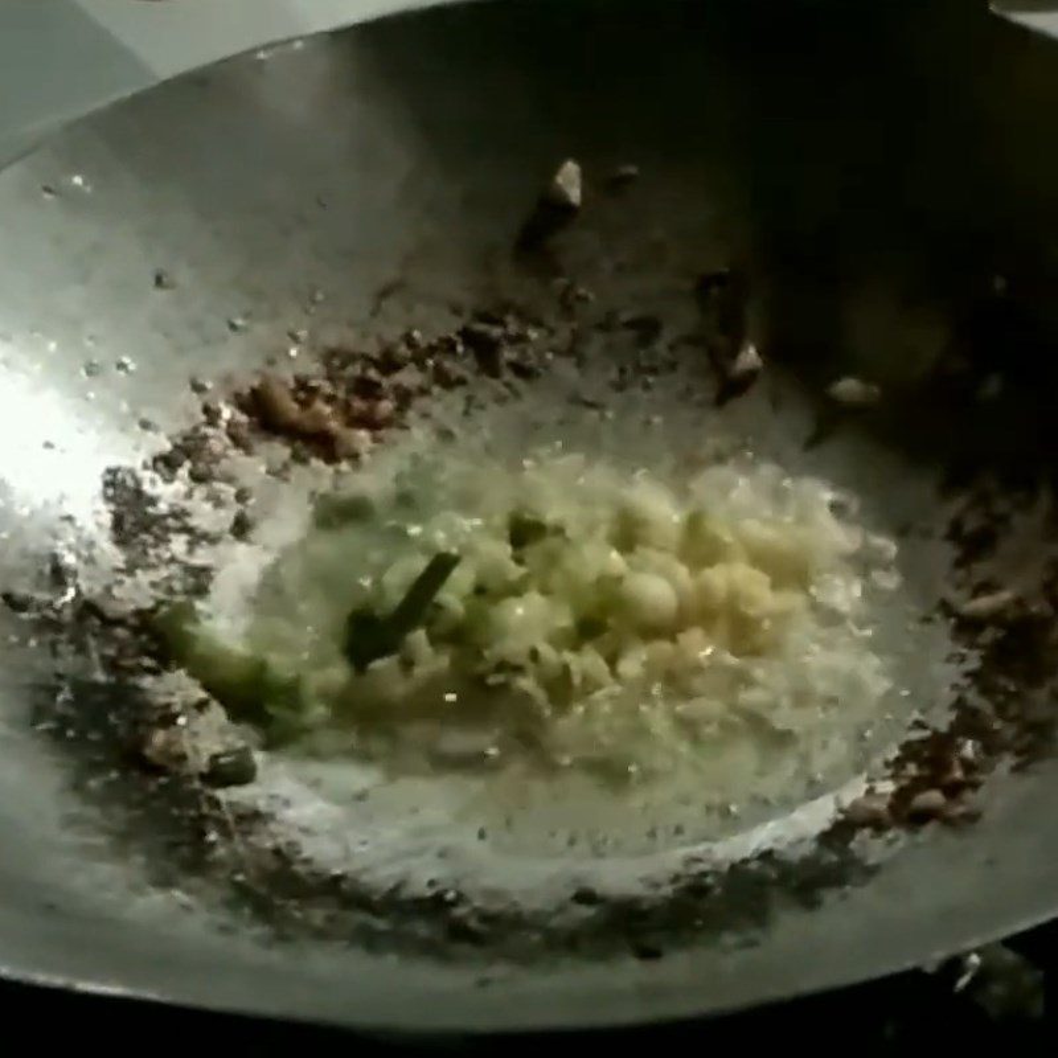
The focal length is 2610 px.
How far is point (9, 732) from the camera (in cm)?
49.1
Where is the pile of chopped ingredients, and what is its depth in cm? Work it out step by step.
Location: (552, 615)
Edge pixels: (165, 631), (890, 573)
Span in the image = √((890 - 165)² + (631 - 573)²) = 727 px
Real span ≈ 14.6 cm
Depth = focal length · real span / span in the image = 2610 · 14.6 / 727 = 52.4 cm
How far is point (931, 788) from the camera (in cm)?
48.0
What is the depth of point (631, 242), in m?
0.589
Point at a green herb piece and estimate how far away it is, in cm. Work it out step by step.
Location: (401, 619)
Edge pixels: (349, 660), (458, 557)
Span in the image = √((458 - 349)² + (660 - 557)²) = 150 px
Real span ≈ 3.0 cm
Depth = focal length · real span / span in the image = 2610 · 3.0 / 150 = 52.2 cm
